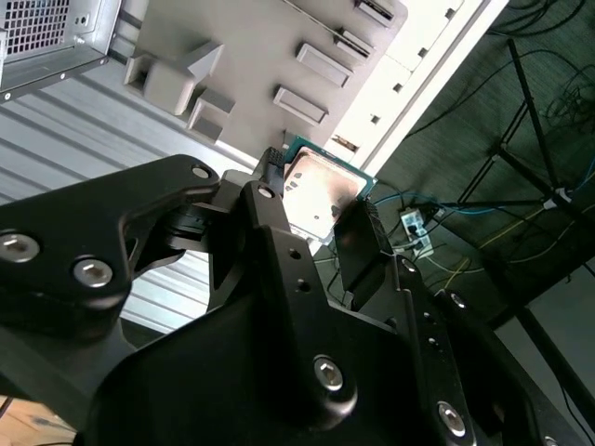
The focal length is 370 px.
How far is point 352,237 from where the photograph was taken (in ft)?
0.481

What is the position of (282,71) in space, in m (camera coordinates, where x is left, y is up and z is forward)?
(0.015, 0.152, 0.372)

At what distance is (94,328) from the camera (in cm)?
6.2

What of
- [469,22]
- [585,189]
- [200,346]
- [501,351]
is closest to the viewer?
[200,346]

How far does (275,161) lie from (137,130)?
1.101 feet

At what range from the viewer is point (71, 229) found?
0.226ft

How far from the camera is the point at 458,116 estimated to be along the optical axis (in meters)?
1.243

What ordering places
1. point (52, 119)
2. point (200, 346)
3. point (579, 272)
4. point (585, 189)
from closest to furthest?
1. point (200, 346)
2. point (52, 119)
3. point (579, 272)
4. point (585, 189)

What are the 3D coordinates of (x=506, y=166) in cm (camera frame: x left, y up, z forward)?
(-75.1, 19.5, 130.7)

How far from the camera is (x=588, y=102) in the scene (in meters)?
1.212

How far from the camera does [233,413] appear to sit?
0.189ft

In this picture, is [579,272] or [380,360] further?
[579,272]

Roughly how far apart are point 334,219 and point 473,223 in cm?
145.1

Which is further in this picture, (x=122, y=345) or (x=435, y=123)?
(x=435, y=123)

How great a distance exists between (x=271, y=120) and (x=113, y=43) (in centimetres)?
17.5

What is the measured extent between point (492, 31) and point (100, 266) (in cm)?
134.8

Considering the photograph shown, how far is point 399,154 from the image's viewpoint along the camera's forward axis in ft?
4.337

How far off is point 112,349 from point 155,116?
15.36 inches

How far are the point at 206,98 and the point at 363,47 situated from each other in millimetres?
158

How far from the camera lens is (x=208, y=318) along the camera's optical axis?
0.236 ft

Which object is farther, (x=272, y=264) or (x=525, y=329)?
(x=525, y=329)

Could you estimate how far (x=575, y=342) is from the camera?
1.141 m

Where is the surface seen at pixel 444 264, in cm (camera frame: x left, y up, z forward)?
(-62.9, -18.4, 155.6)
